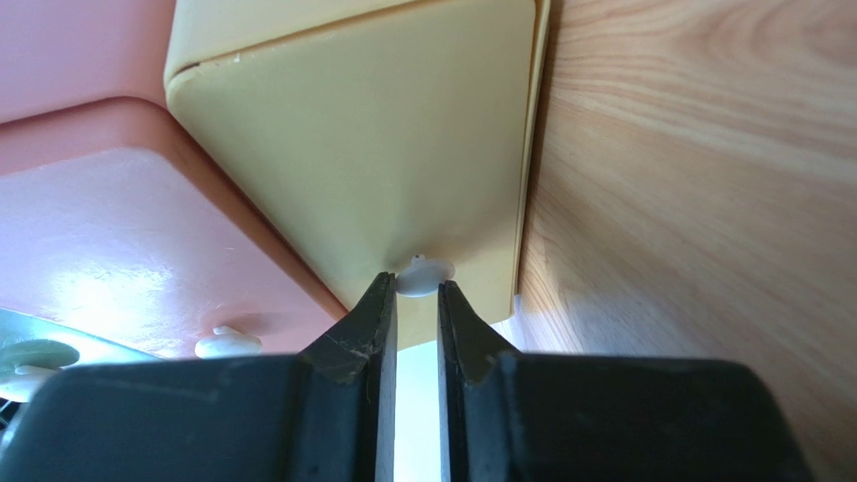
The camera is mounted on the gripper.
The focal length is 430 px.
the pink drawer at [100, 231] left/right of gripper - left
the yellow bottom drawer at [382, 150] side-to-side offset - left 1 cm
